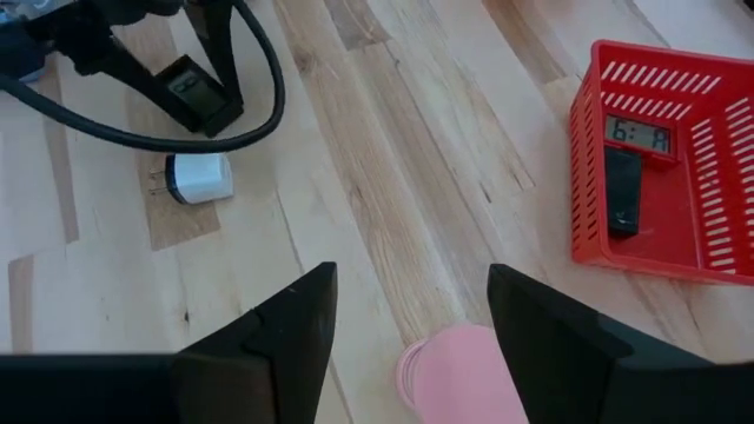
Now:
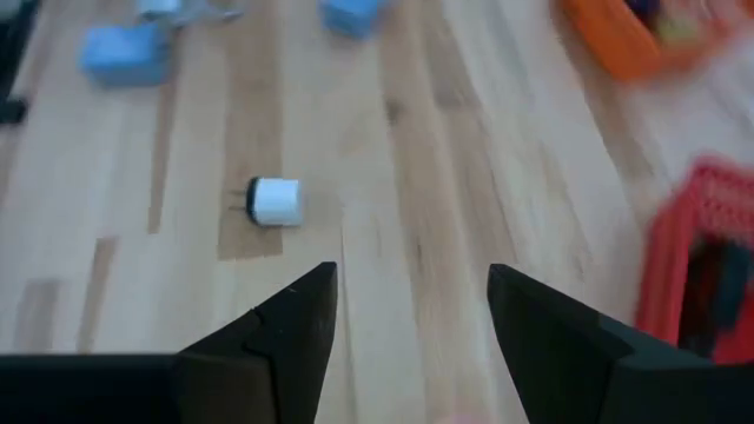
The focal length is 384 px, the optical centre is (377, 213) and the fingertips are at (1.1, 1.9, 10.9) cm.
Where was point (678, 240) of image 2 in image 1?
[591, 123]
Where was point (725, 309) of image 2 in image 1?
[632, 180]
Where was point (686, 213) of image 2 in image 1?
[594, 97]
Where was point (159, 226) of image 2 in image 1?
[78, 233]
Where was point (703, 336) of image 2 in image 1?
[627, 205]
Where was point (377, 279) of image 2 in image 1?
[324, 230]
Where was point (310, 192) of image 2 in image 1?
[234, 159]
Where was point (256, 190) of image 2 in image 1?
[174, 168]
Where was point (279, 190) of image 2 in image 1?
[201, 166]
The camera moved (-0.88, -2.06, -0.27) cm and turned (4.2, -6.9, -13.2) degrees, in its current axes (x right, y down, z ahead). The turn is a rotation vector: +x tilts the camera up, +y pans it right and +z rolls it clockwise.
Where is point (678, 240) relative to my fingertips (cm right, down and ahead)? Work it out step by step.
Same point in image 1: (591, 123)
Lens distortion: small
Corrected for the turn = (591, 123) rotated by (-4.2, 6.9, 13.2) degrees = (667, 206)
Shift in y = 206 - 240 = -34 px
Pixels from centre = 206 - 213 = -7 px
Depth = (focal length * move down - pixels from centre * move ahead) / shift = (384 * (-2.06) - (-7) * (-0.27)) / (-34) = (-791.04 - 1.89) / (-34) = -792.93 / (-34) = 23.3 cm
Right of the camera ≈ 18.5 cm
Down from the camera ≈ 1.7 cm
From the fingertips = (right, down, depth) - fingertips = (18.5, 1.7, 23.3) - (1.1, 1.9, 10.9) = (17.4, -0.2, 12.4) cm
Between the fingers? no
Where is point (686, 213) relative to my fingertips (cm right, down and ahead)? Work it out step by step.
Same point in image 1: (594, 97)
Lens distortion: small
Corrected for the turn = (594, 97) rotated by (-4.2, 6.9, 13.2) degrees = (675, 180)
Shift in y = 180 - 213 = -33 px
Pixels from centre = 180 - 213 = -33 px
Depth = (focal length * move down - pixels from centre * move ahead) / shift = (384 * (-2.06) - (-33) * (-0.27)) / (-33) = (-791.04 - 8.91) / (-33) = -799.95 / (-33) = 24.2 cm
Right of the camera ≈ 19.7 cm
Down from the camera ≈ 0.0 cm
From the fingertips = (right, down, depth) - fingertips = (19.7, 0.0, 24.2) - (1.1, 1.9, 10.9) = (18.6, -1.9, 13.3) cm
Between the fingers? no
